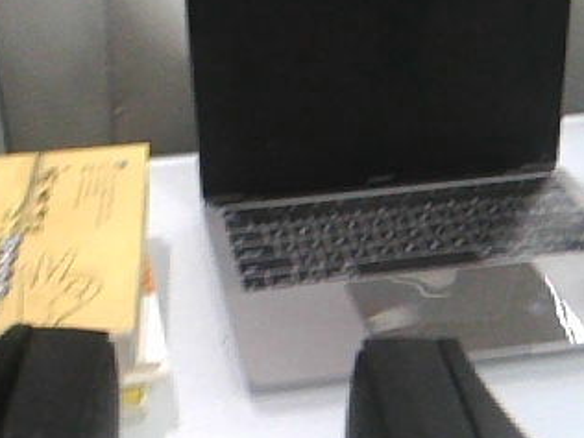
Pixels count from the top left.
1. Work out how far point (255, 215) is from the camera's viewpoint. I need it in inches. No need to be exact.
28 inches
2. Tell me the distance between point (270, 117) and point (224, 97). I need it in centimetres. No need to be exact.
4 centimetres
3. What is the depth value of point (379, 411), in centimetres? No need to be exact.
10 centimetres
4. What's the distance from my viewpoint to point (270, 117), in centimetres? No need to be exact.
70 centimetres
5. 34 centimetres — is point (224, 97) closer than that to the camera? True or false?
False
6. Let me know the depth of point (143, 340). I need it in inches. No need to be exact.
21 inches
